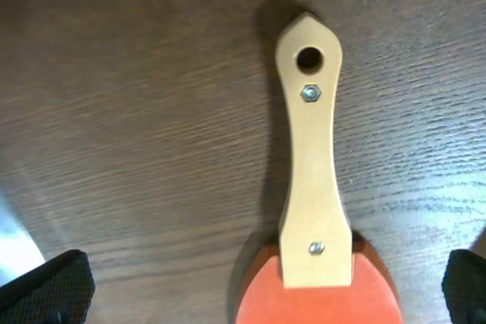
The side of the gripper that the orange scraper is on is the right.
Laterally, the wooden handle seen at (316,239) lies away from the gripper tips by 0.025 m to the right.
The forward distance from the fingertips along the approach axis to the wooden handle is 0.064 m.
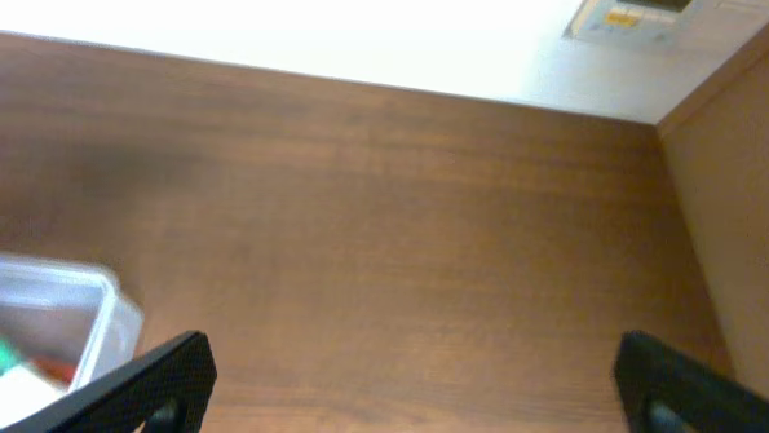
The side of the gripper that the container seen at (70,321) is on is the left.
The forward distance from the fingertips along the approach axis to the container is 0.231 m.
